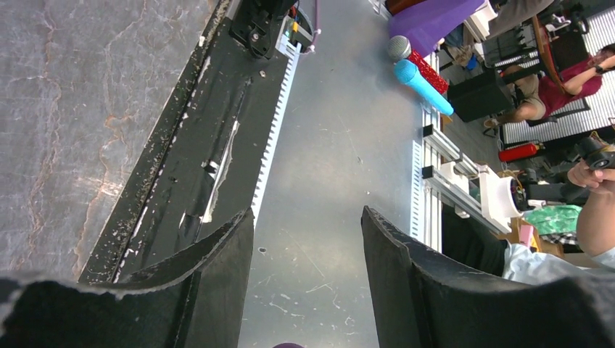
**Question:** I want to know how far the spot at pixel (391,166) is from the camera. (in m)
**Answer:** 0.631 m.

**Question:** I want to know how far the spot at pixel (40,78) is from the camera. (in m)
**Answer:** 0.281 m.

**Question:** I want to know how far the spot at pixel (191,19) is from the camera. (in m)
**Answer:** 0.400 m.

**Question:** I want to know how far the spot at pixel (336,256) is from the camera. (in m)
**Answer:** 0.470 m.

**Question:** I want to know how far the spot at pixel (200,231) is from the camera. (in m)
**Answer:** 0.344 m.

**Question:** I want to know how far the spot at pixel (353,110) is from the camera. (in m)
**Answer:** 0.586 m.

